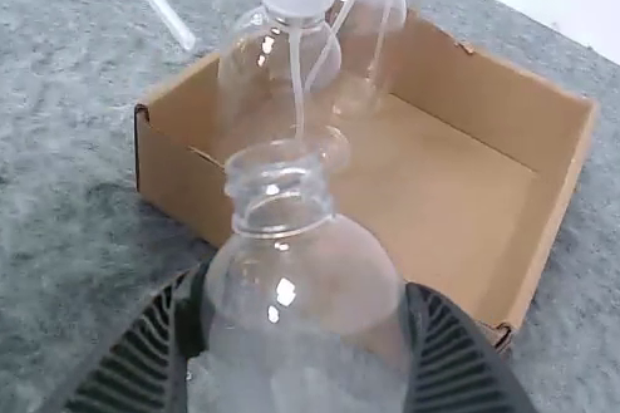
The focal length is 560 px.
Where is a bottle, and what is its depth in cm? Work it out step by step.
Position in the image: (306, 318)
Opposite edges: (205, 306), (406, 306)
Size in the image = 406 - 205 = 201 px
Real size: about 4.2 cm
Distance = focal length * real size / size in the image = 560 * 4.2 / 201 = 11.7 cm
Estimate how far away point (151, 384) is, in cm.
9.3
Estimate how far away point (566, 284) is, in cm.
23.8
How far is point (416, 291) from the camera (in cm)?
11.7
